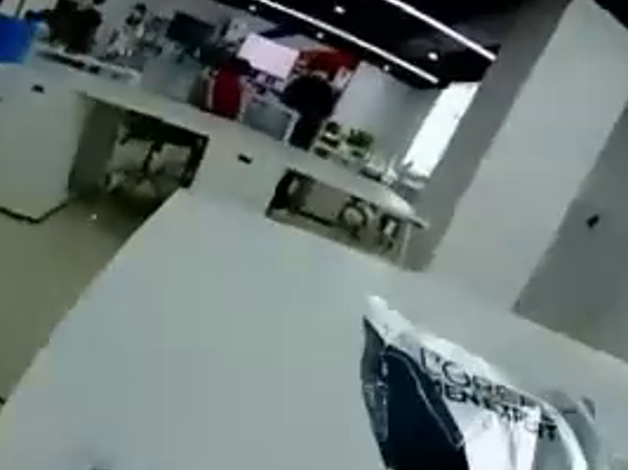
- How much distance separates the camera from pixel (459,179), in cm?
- The range from the camera to pixel (459,179) is 283.7 cm.
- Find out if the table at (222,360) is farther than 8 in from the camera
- yes
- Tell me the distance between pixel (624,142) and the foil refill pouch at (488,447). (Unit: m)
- Between pixel (624,142) and the foil refill pouch at (488,447), the distance is 3.949 m.
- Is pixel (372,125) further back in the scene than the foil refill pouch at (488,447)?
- yes
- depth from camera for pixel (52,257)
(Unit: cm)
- The camera sees pixel (52,257) at a depth of 214.2 cm.
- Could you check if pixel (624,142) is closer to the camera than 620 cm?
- yes
